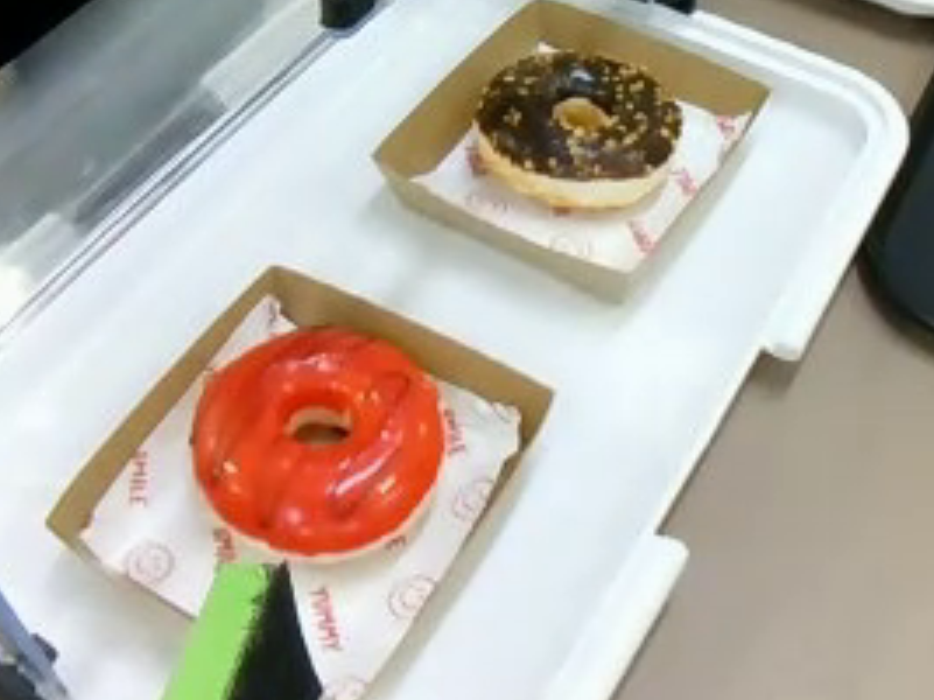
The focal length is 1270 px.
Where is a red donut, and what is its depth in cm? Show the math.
Pixel: (334, 488)
Edges: (194, 442), (442, 442)
Size in pixels = 442 − 194 = 248 px
True size ≈ 8.9 cm
Depth = focal length × true size ÷ size in pixels = 1270 × 8.9 ÷ 248 = 45.6 cm
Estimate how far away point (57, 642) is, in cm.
40.4
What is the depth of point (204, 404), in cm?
44.4
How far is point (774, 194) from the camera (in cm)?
58.0
